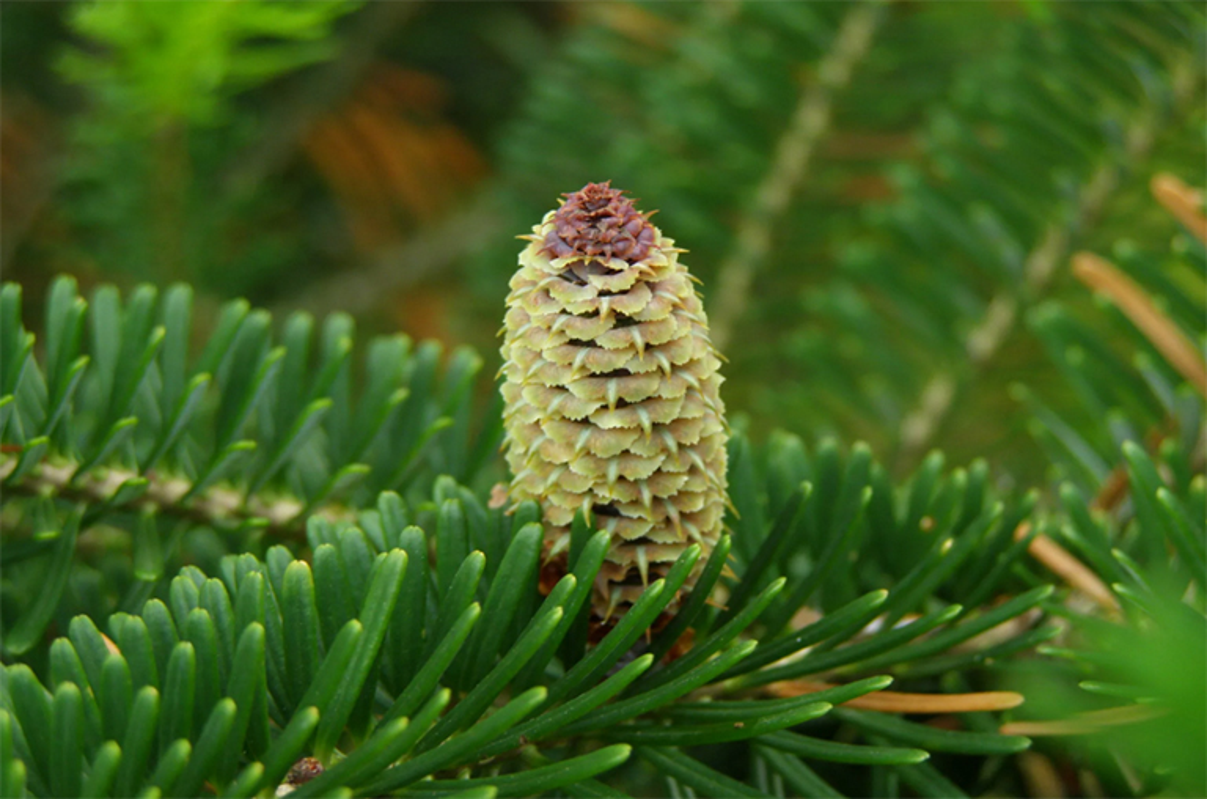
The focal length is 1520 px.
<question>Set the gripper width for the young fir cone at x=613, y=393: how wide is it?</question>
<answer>Probably around 2.7 centimetres.</answer>
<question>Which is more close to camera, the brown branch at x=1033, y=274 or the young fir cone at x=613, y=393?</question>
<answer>The young fir cone, it seems.</answer>
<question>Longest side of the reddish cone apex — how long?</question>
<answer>1.3 centimetres or so.</answer>
